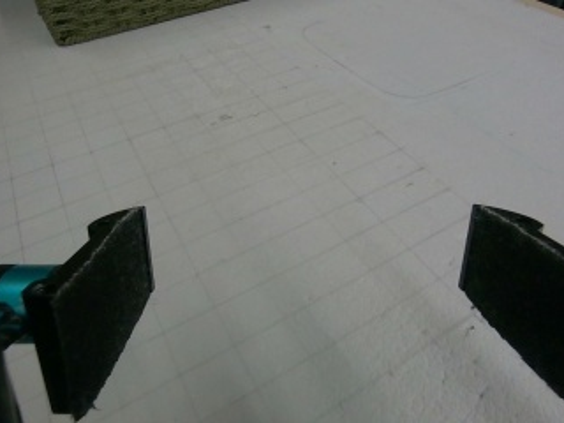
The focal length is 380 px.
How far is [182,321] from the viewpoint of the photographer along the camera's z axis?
162 mm

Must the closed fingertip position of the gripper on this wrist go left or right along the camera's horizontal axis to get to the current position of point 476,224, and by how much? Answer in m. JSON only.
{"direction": "right", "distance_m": 0.044}

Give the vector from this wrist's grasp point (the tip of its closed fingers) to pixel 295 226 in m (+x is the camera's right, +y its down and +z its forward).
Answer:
(0.003, 0.001, 0.084)

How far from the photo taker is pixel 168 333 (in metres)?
0.158

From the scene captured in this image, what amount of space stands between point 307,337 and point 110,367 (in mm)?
95

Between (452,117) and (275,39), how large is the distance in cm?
16.8

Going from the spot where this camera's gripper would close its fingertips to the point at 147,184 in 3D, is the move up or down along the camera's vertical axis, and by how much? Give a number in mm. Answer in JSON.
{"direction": "up", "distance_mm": 22}

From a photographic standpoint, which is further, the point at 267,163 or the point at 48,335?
the point at 267,163

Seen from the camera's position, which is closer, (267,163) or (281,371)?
(281,371)

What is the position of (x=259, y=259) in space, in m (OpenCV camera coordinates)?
(-0.011, 0.023, 0.183)

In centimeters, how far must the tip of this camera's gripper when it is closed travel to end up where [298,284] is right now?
6.8

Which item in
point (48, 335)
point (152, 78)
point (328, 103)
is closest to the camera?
point (48, 335)

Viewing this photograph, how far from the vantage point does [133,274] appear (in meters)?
0.090

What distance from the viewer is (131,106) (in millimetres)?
269

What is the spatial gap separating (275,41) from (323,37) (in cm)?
4.3

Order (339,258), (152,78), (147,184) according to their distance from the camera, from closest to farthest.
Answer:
1. (339,258)
2. (147,184)
3. (152,78)

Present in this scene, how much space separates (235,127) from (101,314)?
0.636 feet

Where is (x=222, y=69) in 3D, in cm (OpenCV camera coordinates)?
(-4.7, -11.3, 30.3)

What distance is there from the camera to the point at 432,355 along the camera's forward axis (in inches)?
6.05

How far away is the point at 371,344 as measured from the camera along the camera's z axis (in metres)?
0.157

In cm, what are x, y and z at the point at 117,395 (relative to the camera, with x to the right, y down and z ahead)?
(-6.2, 7.0, 14.2)

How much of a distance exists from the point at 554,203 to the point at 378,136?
10.2cm

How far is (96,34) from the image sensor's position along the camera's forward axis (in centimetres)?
33.8

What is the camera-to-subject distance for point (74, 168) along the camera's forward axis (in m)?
0.226

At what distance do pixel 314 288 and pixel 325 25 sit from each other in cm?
27.8

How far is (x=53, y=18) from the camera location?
316 millimetres

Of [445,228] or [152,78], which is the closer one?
[445,228]
